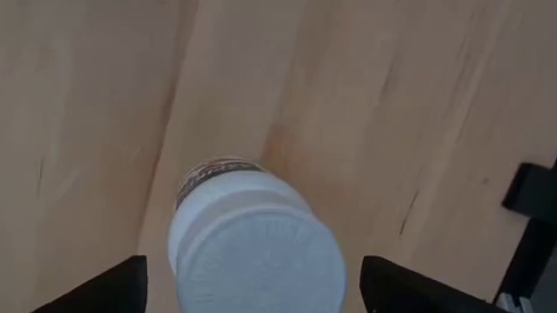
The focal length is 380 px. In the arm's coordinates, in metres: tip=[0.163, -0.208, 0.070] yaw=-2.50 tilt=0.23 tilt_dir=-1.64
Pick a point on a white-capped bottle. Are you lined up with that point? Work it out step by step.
White-capped bottle: at (254, 273)
Where the gripper would land: (260, 275)
Gap right in the image ≈ -0.005 m
Gap up in the image ≈ 0.006 m
Image right, in the arm's axes = (cos(yaw), sin(yaw)) = (cos(-2.50), sin(-2.50)) = (-0.801, -0.598)
Image up, in the arm's axes = (-sin(yaw), cos(yaw)) = (0.598, -0.801)
Move = gap right × image right + gap up × image up = -0.005 × (-0.801, -0.598) + 0.006 × (0.598, -0.801) = (0.008, -0.002) m
Target = tip + move = (0.163, -0.208) + (0.008, -0.002) = (0.171, -0.210) m
Distance to move = √(0.008² + (-0.002)²) = 0.008 m
Lined up (within 0.02 m)? 0.008 < 0.02, so yes
